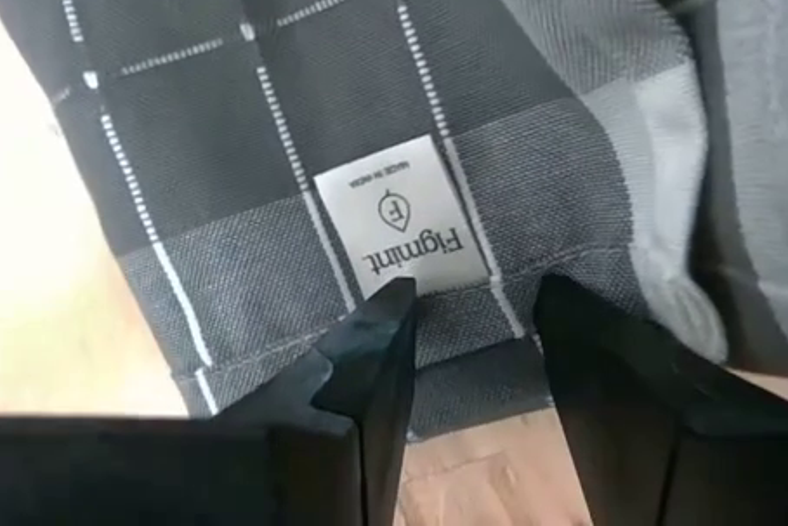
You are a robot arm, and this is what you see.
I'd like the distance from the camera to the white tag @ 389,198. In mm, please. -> Roughly 107 millimetres.
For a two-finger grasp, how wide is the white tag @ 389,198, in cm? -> About 2.4 centimetres, judging by the image.
